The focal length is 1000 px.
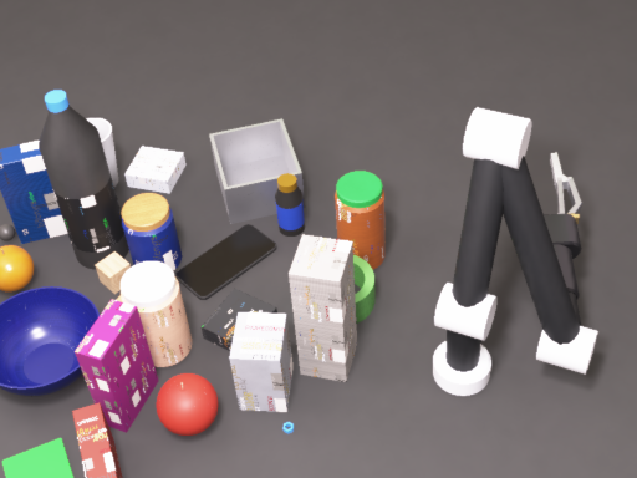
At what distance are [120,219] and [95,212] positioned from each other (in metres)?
0.064

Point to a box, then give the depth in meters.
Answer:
(324,306), 1.285 meters

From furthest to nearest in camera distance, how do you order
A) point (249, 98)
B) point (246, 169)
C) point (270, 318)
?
point (249, 98) > point (246, 169) > point (270, 318)

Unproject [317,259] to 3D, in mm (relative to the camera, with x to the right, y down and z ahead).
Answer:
(-1, 26, 1267)

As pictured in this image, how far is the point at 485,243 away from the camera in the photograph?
122.4cm

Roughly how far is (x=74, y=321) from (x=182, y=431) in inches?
10.73

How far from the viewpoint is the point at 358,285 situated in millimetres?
1513

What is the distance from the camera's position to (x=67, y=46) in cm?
199.3

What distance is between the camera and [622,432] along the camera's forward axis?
131.9cm

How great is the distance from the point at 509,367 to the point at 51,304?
0.668 m

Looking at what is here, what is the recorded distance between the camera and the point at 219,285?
1.521m

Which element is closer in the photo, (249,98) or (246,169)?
(246,169)

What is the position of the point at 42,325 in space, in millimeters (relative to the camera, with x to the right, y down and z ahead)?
(-409, 128, 1475)

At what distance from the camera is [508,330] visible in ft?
4.734

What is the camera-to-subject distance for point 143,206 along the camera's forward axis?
1493 millimetres

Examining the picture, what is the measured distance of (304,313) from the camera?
1304 millimetres

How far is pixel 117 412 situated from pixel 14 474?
0.158m

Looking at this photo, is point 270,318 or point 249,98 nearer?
point 270,318

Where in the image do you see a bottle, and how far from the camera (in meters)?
(81, 182), 1.436 meters
